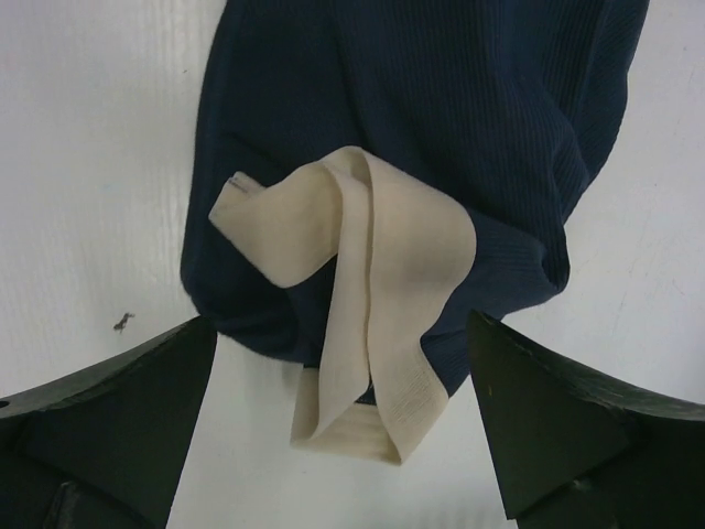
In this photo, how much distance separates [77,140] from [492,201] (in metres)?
0.161

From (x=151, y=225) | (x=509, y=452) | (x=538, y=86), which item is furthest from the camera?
(x=151, y=225)

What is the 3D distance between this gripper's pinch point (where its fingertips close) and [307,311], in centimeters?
2.5

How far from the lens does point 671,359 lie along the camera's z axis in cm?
23.3

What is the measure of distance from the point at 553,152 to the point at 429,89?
5.1cm

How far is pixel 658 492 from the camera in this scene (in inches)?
2.28

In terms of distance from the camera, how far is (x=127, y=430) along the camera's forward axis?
0.092m

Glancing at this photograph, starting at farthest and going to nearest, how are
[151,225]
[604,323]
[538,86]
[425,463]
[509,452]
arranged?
[425,463]
[604,323]
[151,225]
[538,86]
[509,452]

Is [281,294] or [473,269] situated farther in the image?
[281,294]

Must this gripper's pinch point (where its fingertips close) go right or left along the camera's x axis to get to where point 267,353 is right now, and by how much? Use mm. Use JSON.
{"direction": "left", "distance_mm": 32}

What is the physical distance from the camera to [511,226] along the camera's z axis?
16.3 cm

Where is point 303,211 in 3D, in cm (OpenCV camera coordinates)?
(-1.8, -2.0, 15.2)

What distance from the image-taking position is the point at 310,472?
0.241 meters

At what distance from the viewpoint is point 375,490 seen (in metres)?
0.251

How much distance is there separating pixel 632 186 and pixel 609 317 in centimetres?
6.7

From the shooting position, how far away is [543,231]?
164 mm

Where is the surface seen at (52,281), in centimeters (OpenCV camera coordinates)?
(-13.2, 0.6, 18.7)

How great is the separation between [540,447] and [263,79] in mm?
146

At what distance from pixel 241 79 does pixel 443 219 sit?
0.090m

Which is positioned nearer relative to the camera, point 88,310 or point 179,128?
point 179,128

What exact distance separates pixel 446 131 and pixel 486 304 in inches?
2.71

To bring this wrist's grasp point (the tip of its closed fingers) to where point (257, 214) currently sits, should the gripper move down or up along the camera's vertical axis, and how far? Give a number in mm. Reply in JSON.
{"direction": "up", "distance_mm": 38}

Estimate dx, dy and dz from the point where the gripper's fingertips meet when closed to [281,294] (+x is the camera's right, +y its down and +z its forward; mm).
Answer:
(-26, -8, 34)

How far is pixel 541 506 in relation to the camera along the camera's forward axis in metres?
0.090

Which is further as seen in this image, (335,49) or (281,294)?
(281,294)

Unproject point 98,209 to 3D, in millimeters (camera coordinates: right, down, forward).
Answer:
(-105, -24, 177)

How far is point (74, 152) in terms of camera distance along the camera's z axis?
0.553ft
